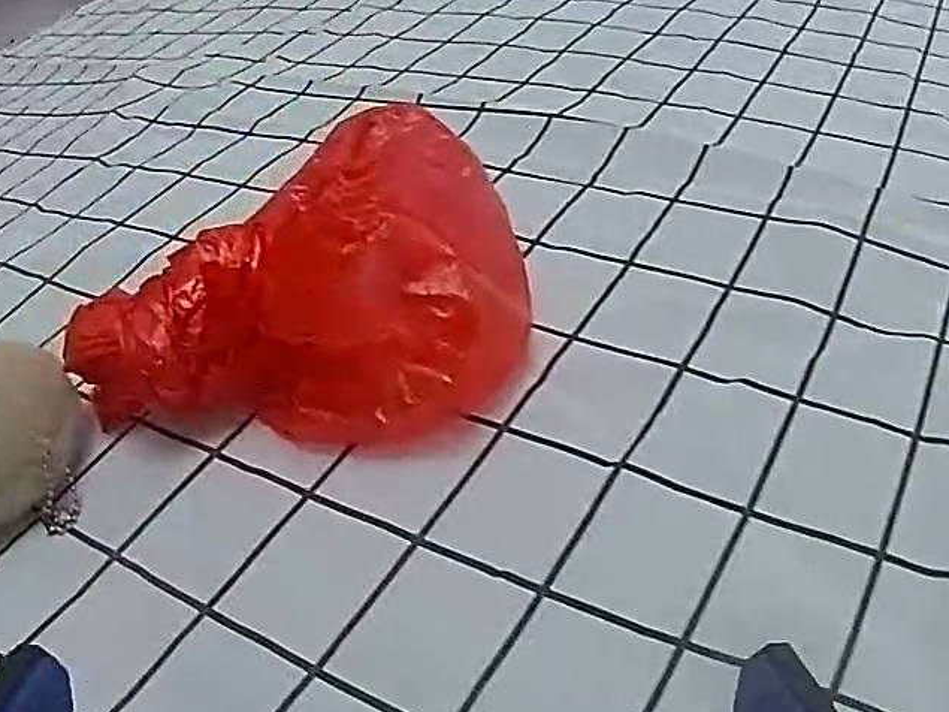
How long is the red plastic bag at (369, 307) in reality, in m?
0.117 m

